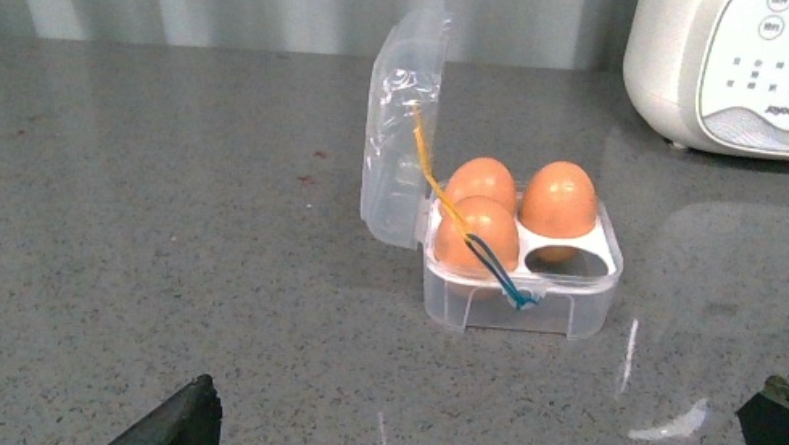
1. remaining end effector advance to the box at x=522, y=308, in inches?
7.0 in
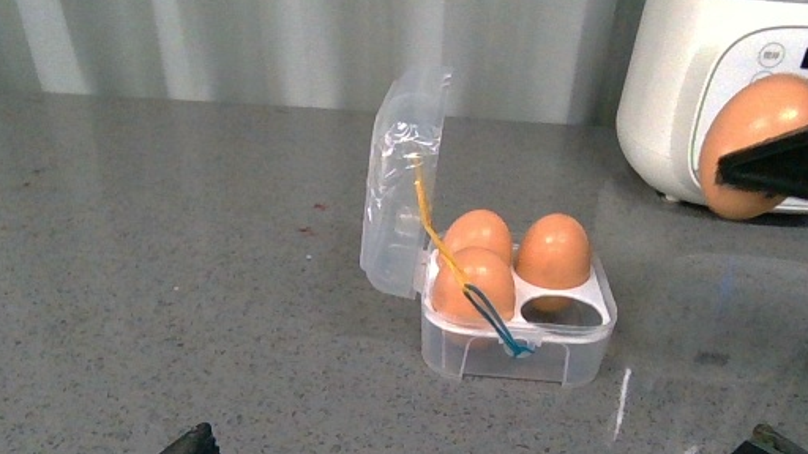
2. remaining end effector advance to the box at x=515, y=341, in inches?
7.0 in
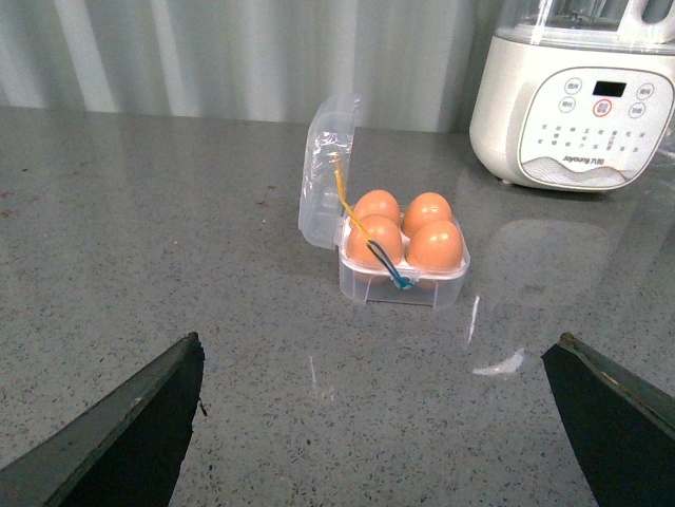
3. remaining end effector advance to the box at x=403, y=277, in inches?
7.1 in
